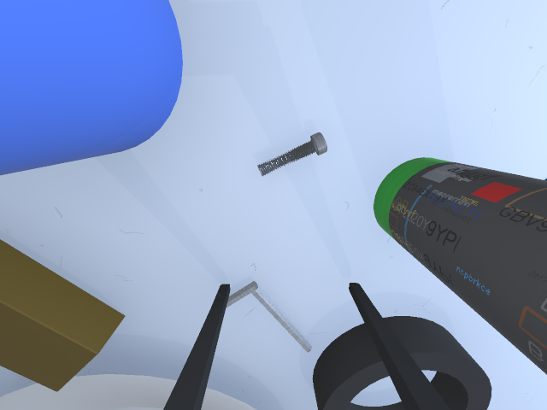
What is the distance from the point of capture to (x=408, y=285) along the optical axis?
0.134 meters

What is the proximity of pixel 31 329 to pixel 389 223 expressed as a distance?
0.171m

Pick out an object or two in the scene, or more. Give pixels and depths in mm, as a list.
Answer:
- hex key (272, 309): 130 mm
- bolt (297, 153): 99 mm
- block (48, 321): 105 mm

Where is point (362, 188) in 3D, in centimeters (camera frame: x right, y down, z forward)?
(4.4, -0.8, 11.2)

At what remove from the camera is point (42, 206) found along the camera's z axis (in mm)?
108

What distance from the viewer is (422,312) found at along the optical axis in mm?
142

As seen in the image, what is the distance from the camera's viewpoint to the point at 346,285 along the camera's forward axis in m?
0.132

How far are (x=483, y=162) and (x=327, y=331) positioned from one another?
127mm

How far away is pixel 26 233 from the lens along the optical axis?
0.370ft

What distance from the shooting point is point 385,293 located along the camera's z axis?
0.444 feet

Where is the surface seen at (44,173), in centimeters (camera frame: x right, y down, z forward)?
(-10.5, -1.4, 10.3)

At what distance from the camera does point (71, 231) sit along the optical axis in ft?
0.372

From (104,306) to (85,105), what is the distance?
0.403ft

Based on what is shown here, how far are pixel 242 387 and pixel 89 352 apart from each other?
10.1 centimetres

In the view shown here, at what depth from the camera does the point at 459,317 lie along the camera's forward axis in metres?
0.145
